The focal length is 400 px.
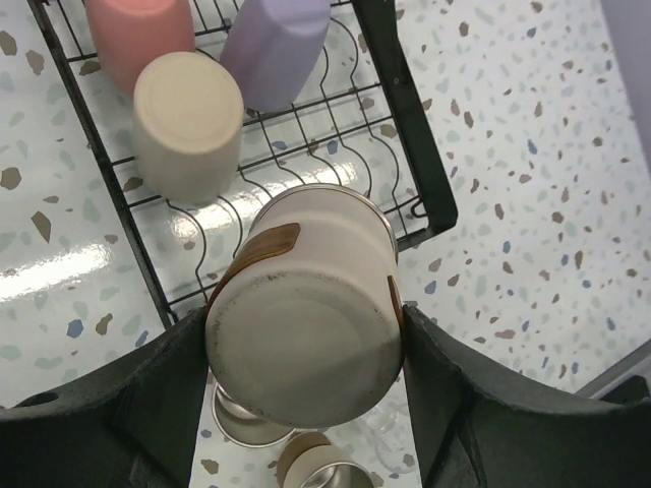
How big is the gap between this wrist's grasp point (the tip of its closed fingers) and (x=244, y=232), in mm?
253

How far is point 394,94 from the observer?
406mm

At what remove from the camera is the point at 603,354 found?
1.792 feet

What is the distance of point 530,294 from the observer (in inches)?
19.88

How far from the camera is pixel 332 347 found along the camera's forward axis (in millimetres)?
125

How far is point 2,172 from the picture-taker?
0.322 m

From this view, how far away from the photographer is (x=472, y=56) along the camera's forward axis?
48.7 centimetres

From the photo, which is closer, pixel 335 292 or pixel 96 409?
pixel 96 409

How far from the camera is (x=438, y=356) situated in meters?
0.095

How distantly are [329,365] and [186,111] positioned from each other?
0.173m

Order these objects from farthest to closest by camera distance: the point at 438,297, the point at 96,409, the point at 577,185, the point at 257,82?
the point at 577,185 > the point at 438,297 > the point at 257,82 > the point at 96,409

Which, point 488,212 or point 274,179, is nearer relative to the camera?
point 274,179

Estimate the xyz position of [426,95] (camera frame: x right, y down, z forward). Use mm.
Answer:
(111, -178, 462)

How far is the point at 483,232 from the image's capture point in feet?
1.584

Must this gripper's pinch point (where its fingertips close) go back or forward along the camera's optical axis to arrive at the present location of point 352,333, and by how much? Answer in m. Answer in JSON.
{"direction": "back", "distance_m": 0.026}

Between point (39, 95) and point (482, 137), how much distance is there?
0.461 meters

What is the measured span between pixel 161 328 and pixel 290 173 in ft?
0.631

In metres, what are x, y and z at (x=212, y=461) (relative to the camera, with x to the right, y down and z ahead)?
(-0.113, 0.201, 0.369)

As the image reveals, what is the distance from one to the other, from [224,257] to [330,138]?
16.3cm

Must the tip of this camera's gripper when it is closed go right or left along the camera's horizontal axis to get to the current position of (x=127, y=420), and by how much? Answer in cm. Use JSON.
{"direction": "left", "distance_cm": 3.1}

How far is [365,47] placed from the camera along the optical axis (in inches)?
17.19

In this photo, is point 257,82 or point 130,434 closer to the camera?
point 130,434

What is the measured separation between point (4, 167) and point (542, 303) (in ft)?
1.939

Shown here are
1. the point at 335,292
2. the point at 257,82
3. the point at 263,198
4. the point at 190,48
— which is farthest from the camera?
the point at 263,198

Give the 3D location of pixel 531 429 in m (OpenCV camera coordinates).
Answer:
(0.026, 0.024, 0.052)

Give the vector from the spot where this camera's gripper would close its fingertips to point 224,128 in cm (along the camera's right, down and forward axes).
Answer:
(-5.5, -9.4, 8.5)

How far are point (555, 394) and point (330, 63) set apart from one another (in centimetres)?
41.7
